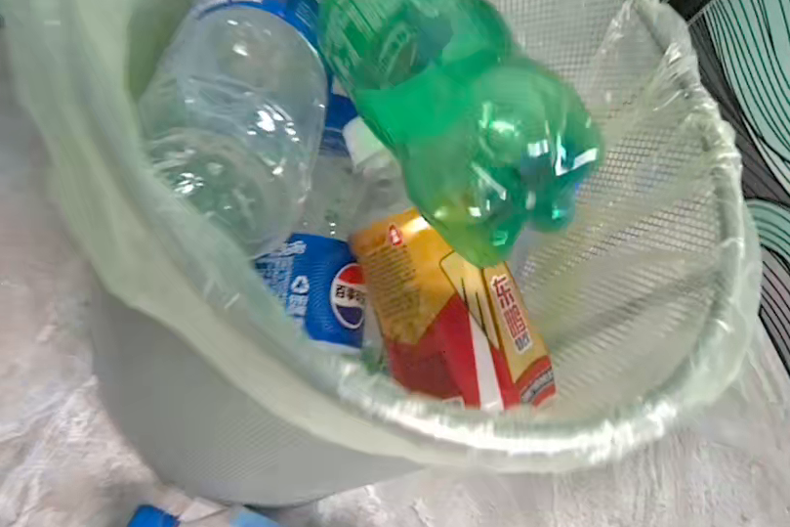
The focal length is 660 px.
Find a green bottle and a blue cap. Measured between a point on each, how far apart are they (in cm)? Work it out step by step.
Green bottle: pixel (489, 135), depth ≈ 21.6 cm
Blue cap: pixel (151, 526), depth ≈ 34.0 cm
Gap across the image ≈ 23.9 cm
Depth gap = 34.0 − 21.6 = 12.4 cm
Total distance = √(gap across the image² + depth gap²) = √(23.9² + 12.4²) = 26.9 cm
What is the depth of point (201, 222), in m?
0.16
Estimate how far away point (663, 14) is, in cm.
31.1
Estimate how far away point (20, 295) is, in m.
0.40
